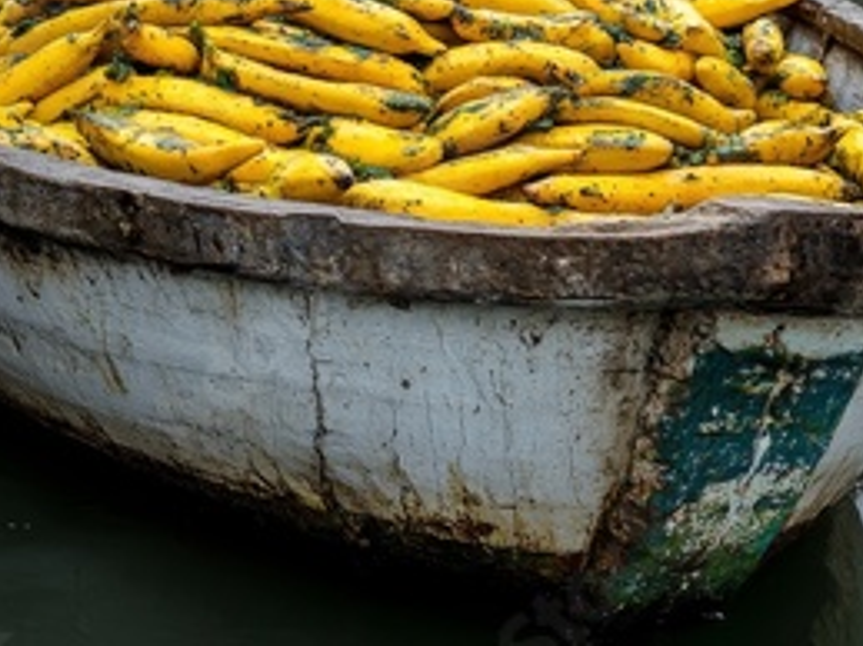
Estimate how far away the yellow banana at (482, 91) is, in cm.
389.1
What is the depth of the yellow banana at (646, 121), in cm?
384.6
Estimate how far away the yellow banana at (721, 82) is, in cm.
425.4
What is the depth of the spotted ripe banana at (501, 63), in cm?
398.6
